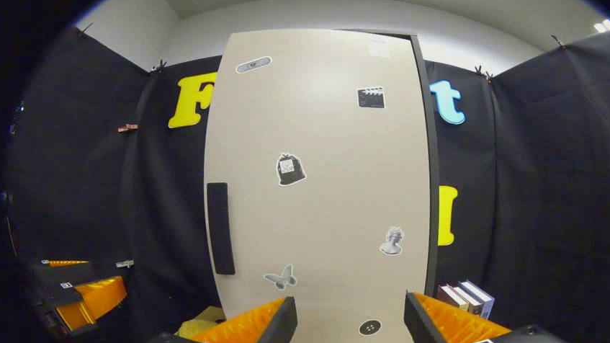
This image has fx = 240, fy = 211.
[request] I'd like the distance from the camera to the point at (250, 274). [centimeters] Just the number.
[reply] 31
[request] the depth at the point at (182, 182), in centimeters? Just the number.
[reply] 88
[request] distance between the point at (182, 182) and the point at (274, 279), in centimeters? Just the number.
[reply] 75
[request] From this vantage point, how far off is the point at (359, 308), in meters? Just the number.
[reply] 0.31
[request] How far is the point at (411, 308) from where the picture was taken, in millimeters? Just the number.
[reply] 106
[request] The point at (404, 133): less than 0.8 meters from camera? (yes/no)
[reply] Yes
